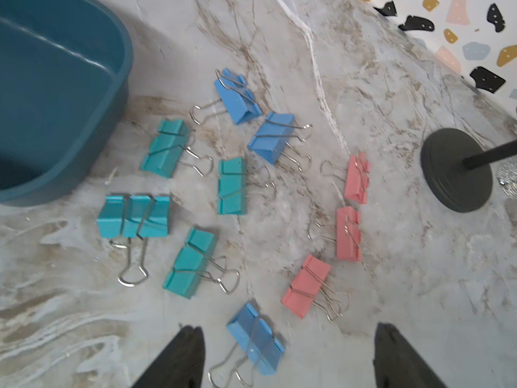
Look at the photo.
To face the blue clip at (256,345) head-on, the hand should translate 29 mm left and 139 mm down.
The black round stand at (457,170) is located 367 mm from the end effector's fingertips.
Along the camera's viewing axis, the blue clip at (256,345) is 241 mm out.
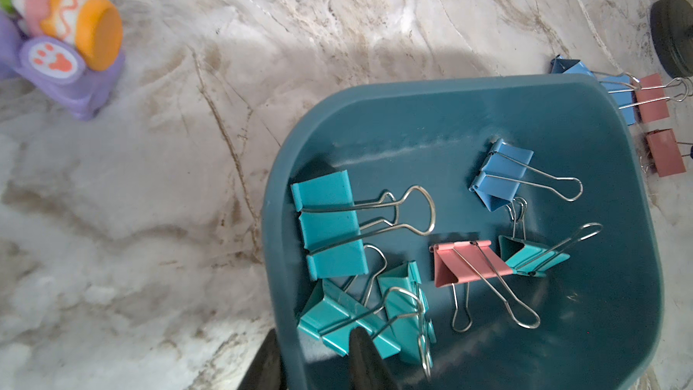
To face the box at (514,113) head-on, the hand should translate 122 mm right and 56 mm up.
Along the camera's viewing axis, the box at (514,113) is 163 mm out.
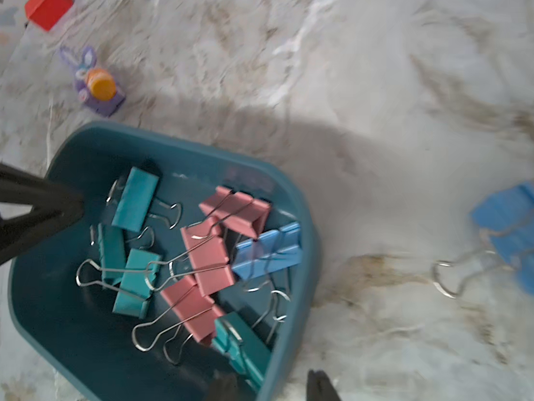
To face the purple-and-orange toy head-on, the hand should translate 180 mm left and 39 mm up.
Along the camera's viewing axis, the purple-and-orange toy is 330 mm out.
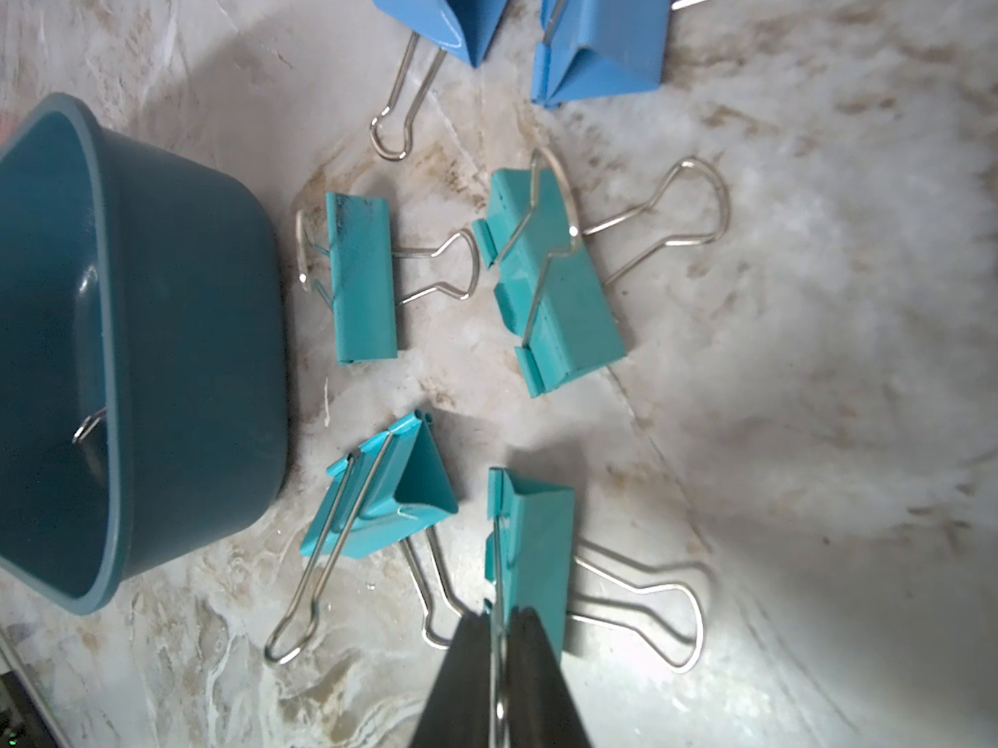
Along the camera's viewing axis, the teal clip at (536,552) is 117 mm out.
